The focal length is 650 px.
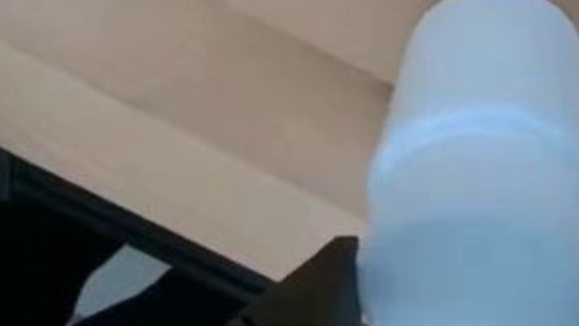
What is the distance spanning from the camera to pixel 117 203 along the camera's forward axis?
0.751 feet

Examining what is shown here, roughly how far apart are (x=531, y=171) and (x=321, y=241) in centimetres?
11.8

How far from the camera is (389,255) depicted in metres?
0.092

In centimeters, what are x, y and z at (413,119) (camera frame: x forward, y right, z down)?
(10.4, 2.1, -0.7)

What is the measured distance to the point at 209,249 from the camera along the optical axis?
228mm

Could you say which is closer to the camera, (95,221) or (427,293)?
(427,293)

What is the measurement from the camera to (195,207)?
8.47 inches

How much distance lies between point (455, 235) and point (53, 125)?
16.0 cm

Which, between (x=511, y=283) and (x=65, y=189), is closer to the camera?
(x=511, y=283)

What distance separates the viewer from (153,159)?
208 mm

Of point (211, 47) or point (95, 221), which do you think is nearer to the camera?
point (211, 47)

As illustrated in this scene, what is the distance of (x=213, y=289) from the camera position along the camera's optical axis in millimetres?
235

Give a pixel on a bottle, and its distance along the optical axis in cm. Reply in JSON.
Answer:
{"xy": [479, 181], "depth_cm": 8.9}

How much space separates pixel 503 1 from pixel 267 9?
58mm

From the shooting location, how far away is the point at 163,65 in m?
0.182

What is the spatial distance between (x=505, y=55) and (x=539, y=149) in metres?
0.023

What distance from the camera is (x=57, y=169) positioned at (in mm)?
229

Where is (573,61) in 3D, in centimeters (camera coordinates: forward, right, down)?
(11.6, 5.4, -2.0)
